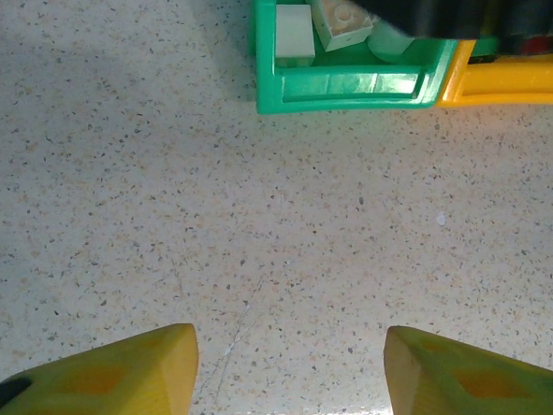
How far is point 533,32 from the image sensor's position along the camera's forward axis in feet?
0.338

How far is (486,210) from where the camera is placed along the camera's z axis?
0.899ft

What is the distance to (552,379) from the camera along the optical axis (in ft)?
0.203

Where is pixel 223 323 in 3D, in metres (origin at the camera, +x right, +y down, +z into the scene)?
(-0.035, 0.077, 0.241)

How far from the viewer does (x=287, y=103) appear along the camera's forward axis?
0.224 m

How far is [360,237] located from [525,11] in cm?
17.5

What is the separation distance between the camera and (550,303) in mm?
273

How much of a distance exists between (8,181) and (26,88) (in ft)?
0.206

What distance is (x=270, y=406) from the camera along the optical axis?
0.785 ft

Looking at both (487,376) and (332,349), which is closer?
(487,376)

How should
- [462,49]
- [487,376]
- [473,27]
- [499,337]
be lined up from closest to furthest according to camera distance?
[487,376] → [473,27] → [462,49] → [499,337]

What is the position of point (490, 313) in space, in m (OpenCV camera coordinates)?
(0.161, 0.080, 0.266)

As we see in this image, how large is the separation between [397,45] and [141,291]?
23.9 centimetres

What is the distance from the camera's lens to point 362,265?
0.257 meters

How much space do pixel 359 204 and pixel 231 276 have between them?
4.09 inches

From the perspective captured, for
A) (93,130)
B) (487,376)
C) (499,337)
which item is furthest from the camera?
(499,337)

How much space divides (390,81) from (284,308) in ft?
0.535

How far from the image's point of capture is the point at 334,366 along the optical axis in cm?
24.7

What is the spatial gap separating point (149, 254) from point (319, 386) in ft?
0.475

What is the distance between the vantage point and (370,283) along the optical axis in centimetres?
25.7

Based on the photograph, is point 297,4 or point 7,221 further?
point 297,4

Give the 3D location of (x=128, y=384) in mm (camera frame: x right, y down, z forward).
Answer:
(-25, 31, 62)

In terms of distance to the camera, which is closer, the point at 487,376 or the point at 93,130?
the point at 487,376
